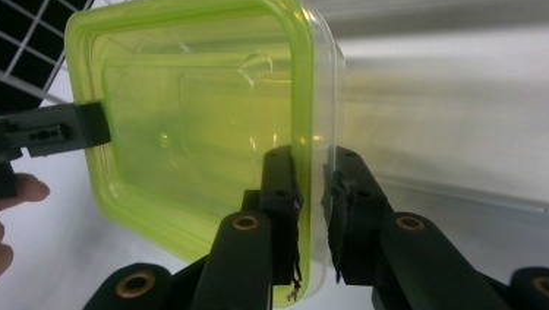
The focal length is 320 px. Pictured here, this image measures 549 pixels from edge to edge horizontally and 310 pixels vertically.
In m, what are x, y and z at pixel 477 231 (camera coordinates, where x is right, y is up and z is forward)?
(0.087, -0.033, 0.134)

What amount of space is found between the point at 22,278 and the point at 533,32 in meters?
0.440

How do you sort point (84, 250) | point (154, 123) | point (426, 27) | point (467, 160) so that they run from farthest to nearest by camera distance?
point (84, 250) → point (154, 123) → point (426, 27) → point (467, 160)

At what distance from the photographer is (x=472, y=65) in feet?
0.481

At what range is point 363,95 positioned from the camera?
17.2 centimetres

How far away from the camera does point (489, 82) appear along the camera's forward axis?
140 mm

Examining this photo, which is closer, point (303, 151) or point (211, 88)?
point (303, 151)

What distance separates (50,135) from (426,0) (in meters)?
0.215

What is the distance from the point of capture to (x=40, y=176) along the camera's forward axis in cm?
37.8

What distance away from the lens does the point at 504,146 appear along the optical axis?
0.420 feet

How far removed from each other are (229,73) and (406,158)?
9.6 cm

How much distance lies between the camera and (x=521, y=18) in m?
0.142

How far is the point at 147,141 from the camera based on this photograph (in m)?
0.200

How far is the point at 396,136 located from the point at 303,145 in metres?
0.080

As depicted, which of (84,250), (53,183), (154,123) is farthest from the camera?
(53,183)

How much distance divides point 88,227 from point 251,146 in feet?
0.692

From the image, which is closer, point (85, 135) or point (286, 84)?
point (286, 84)

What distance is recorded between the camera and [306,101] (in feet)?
0.294

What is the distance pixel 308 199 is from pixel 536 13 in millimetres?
138

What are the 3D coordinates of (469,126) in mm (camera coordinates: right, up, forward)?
(85, 12, 138)

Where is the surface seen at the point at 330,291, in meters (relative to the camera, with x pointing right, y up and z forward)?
(0.028, -0.068, 0.157)

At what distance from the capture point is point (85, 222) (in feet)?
0.962

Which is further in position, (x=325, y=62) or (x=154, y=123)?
(x=154, y=123)
